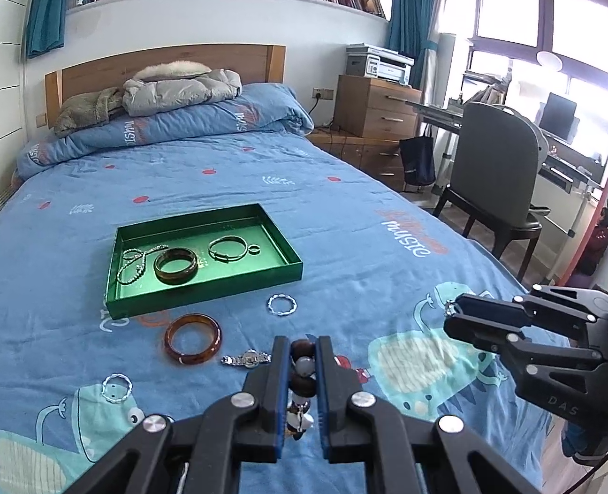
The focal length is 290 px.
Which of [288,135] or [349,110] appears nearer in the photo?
[288,135]

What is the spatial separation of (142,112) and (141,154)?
0.26 meters

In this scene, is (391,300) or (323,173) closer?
(391,300)

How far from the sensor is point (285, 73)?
5.661 ft

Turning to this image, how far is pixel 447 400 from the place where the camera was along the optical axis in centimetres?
29.3

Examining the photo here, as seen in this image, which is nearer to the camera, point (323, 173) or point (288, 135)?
point (323, 173)

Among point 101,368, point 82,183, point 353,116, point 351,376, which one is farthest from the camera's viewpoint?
point 353,116

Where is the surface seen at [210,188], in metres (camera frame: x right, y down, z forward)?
(-0.245, -0.156, 0.725)

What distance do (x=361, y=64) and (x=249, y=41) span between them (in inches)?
29.92

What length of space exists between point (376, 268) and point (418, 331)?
15.0 centimetres

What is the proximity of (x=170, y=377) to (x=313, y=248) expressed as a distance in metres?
0.34

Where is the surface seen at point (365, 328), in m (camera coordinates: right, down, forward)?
(0.085, 0.111, 0.378)

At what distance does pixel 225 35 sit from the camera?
141.1 centimetres

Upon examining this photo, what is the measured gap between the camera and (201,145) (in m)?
1.11

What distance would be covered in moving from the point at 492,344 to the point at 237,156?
1.00 metres

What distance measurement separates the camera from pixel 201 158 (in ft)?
3.13

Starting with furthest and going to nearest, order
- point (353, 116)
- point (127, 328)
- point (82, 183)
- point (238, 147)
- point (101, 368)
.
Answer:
point (353, 116), point (238, 147), point (82, 183), point (127, 328), point (101, 368)

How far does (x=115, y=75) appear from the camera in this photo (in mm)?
1211

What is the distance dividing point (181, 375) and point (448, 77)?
2.37 meters

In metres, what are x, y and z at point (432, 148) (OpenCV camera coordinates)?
(0.868, -0.680, 1.748)

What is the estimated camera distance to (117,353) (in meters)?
0.29

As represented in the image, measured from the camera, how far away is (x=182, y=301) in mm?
372

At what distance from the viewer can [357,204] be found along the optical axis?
73.2cm
